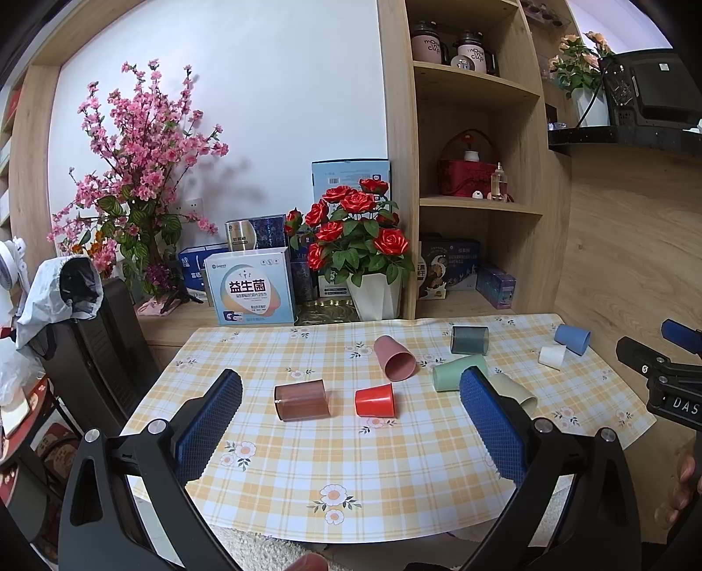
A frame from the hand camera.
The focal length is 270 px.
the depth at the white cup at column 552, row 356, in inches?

about 20.0 inches

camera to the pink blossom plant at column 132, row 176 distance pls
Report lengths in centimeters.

about 66.3 centimeters

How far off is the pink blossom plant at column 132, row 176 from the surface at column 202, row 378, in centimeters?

about 76.1 centimeters

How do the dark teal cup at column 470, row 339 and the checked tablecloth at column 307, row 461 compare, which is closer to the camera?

the checked tablecloth

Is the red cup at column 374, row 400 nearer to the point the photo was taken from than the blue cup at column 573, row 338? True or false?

true

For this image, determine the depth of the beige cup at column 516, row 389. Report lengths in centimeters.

about 40.7 centimeters

